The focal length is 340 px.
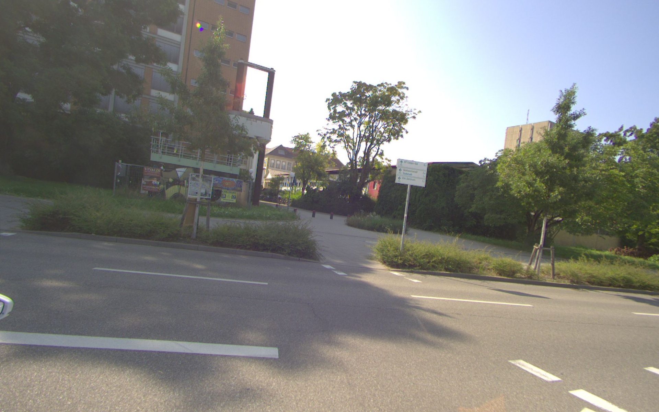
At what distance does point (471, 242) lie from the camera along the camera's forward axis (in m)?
23.1

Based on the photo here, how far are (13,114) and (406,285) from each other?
63.5ft

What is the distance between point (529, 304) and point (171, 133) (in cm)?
1008

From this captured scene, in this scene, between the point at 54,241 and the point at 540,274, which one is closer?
the point at 54,241

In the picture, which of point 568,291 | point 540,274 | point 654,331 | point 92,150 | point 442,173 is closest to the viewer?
point 654,331

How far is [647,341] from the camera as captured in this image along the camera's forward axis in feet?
19.0

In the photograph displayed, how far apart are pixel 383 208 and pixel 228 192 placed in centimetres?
2064

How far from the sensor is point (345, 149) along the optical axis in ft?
161

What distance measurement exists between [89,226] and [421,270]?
30.5 ft

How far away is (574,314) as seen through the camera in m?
7.33

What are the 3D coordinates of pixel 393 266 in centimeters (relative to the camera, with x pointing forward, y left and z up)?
(1072, -196, -157)

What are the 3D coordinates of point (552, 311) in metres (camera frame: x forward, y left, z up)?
(7.32, -4.79, -2.01)

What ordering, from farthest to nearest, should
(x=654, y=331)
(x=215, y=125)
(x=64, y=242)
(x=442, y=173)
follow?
(x=442, y=173) > (x=215, y=125) > (x=64, y=242) > (x=654, y=331)

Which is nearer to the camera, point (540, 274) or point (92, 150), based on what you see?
point (540, 274)

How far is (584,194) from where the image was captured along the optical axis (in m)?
12.1

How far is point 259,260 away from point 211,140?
139 inches

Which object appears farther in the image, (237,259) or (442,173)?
(442,173)

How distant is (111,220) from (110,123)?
1283 centimetres

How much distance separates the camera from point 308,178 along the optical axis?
5016 cm

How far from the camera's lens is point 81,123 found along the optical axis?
18007mm

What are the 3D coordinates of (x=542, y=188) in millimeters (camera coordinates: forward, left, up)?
(12040, -7510, 909)

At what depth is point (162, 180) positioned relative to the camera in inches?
739

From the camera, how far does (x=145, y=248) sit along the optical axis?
849cm
